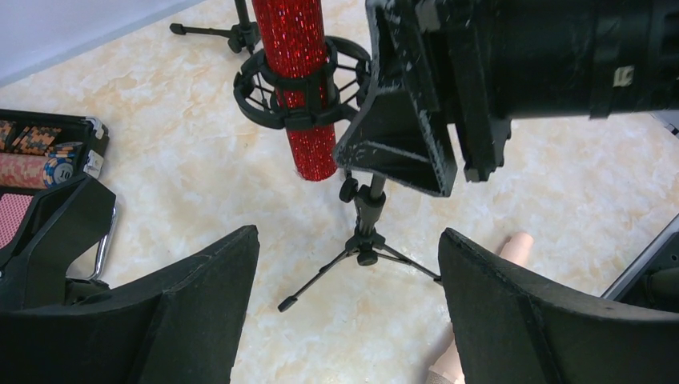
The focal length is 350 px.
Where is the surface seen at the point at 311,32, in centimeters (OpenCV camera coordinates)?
(-1.9, -9.2, 19.9)

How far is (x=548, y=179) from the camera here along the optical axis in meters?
0.49

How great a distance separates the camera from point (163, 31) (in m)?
0.53

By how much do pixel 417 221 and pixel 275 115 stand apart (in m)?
0.28

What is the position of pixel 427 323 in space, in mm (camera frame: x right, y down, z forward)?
(98, 157, 410)

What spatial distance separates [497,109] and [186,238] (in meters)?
0.39

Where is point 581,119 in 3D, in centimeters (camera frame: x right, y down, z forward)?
(37.2, -11.4, 53.9)

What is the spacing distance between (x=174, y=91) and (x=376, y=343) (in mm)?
435

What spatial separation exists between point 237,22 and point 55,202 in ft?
1.58

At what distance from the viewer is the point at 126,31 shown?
0.53m

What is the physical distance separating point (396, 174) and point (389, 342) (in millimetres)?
275

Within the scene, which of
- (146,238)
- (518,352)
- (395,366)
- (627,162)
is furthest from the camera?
(627,162)

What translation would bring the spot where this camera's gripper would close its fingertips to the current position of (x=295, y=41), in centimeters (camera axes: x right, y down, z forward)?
(-2.8, -10.6, 4.8)

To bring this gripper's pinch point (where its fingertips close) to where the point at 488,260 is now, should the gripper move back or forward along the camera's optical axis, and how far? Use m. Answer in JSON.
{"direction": "back", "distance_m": 0.046}

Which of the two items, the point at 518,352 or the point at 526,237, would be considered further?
the point at 526,237

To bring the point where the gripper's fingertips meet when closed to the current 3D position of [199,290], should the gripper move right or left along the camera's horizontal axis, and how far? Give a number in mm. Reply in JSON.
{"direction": "left", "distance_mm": 39}

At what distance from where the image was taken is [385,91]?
150mm

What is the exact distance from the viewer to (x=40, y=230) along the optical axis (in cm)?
14.7

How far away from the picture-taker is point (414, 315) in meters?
0.41

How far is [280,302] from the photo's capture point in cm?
40.1

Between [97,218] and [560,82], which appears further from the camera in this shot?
[97,218]

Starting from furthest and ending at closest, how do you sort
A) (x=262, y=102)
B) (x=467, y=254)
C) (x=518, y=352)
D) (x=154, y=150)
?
(x=154, y=150) > (x=262, y=102) > (x=467, y=254) > (x=518, y=352)

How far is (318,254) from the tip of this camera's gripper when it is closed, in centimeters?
28.7

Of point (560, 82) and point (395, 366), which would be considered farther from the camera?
point (395, 366)

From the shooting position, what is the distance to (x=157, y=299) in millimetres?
73

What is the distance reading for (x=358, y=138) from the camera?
7.68 inches

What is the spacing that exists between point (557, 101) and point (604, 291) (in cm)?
43.9
